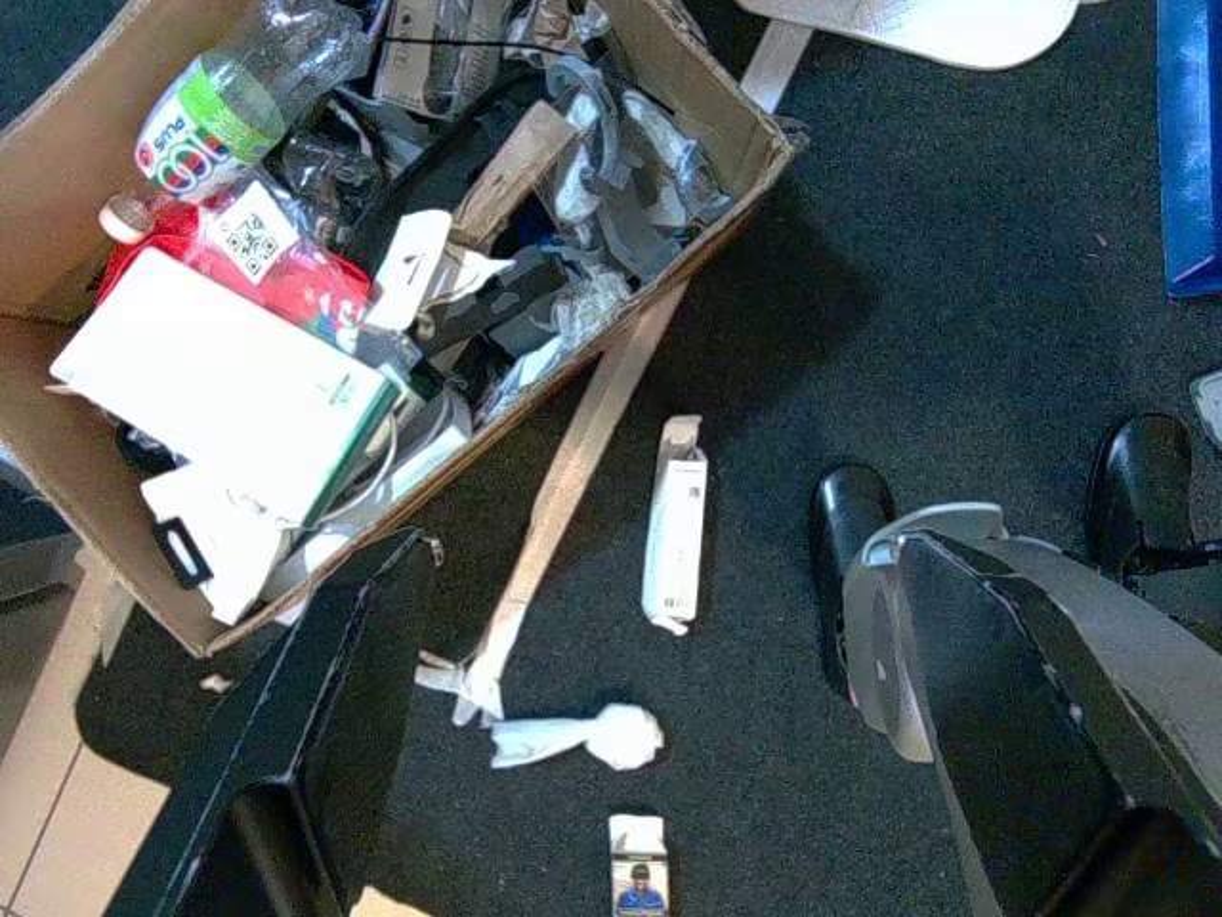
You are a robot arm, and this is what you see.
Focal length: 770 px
Q: Work out how far the small card is from the small white packet. A rough figure will do.
A: About 310 mm
Q: From this photo, how wide is the small white packet? A rough figure will do.
A: About 44 mm
Q: What's the camera depth reading for the small card? A rough figure will do.
A: About 630 mm
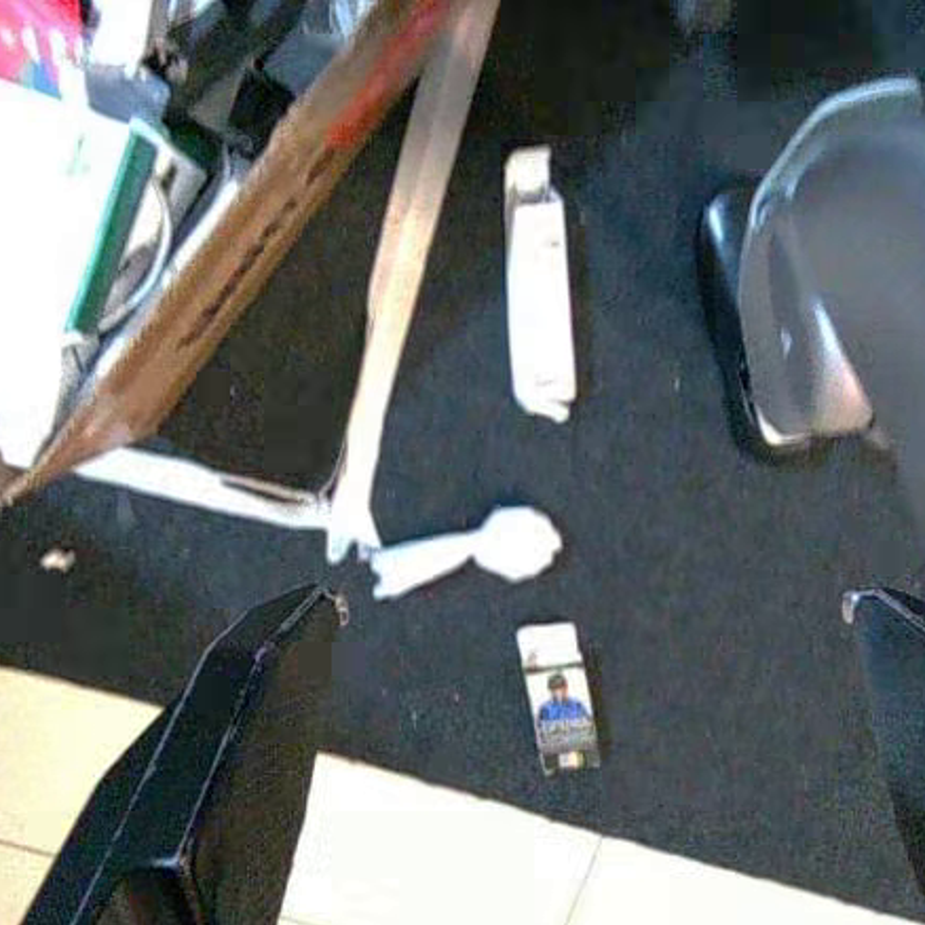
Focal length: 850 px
Q: Work out how far the small card is from the white packet. A rough figure will do.
A: About 337 mm
Q: From this photo, how wide is the white packet? A rough figure will do.
A: About 43 mm
Q: What's the camera depth reading for the white packet? A rough figure will do.
A: About 558 mm
